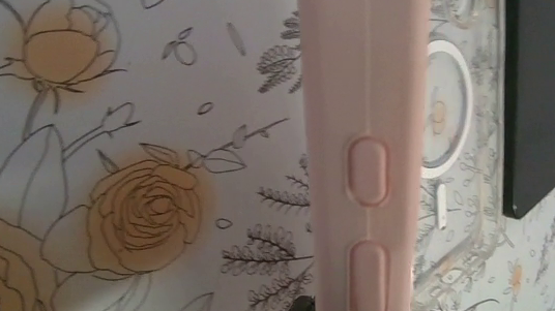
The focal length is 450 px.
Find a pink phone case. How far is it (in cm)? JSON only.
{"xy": [366, 98], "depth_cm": 4.4}
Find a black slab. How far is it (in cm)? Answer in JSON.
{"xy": [536, 67], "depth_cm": 22.8}
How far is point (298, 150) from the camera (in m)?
0.131
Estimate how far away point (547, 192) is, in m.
0.265
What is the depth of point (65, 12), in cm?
8.4
